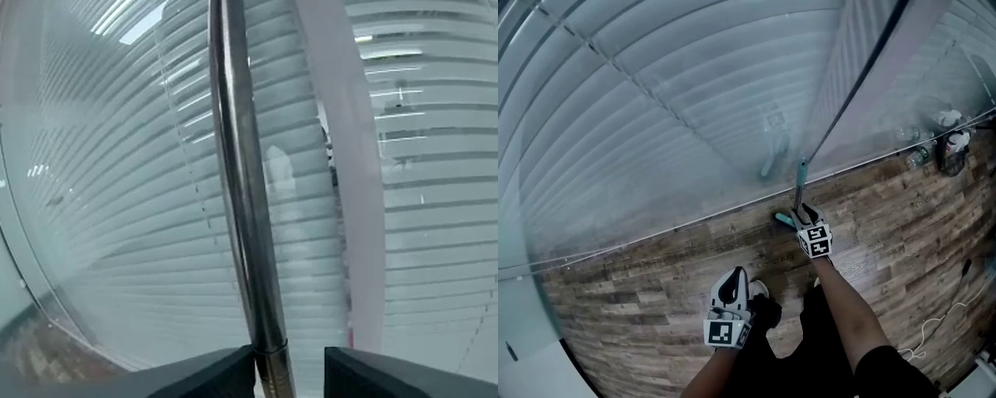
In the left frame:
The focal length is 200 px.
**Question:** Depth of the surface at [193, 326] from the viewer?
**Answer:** 10.4 inches

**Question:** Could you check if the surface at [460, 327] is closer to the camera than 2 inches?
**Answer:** no

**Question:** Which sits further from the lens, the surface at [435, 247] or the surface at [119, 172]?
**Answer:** the surface at [119, 172]

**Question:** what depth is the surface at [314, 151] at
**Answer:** 6.1 inches

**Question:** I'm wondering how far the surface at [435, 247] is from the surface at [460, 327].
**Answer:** 4.8 inches

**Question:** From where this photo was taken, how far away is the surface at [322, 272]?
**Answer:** 6.7 inches

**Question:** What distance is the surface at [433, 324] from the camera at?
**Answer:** 5.1 inches

